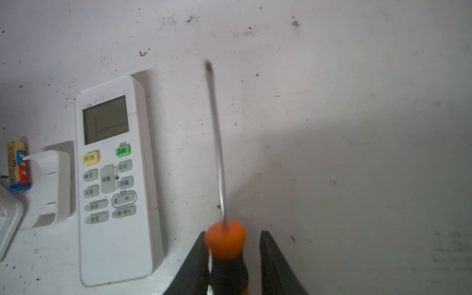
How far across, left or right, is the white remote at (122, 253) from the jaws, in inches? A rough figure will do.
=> left by 3
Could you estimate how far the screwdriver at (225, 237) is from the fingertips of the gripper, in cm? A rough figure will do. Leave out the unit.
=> 2
